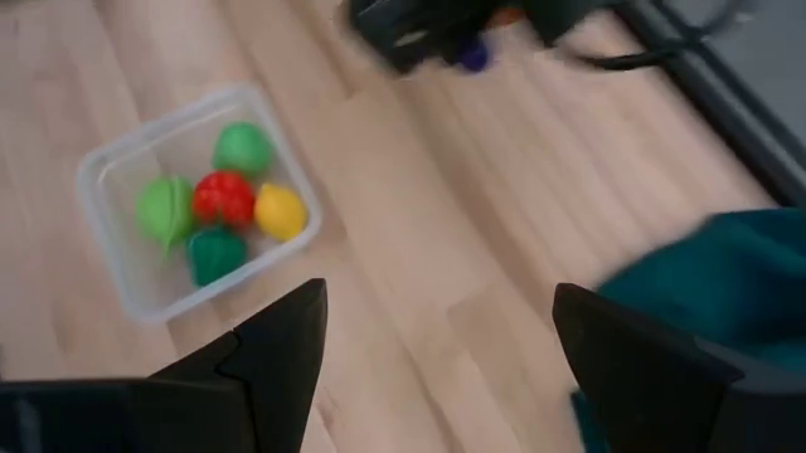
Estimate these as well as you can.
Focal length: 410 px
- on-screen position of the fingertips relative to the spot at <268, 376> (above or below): Above.
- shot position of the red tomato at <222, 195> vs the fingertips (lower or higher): Higher.
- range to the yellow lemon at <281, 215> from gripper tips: 0.281 metres.
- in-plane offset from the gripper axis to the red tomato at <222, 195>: 0.164 metres left, then 0.040 metres down.
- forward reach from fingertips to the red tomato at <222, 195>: 0.244 metres.
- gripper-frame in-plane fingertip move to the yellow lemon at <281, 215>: 0.116 metres left, then 0.060 metres down.
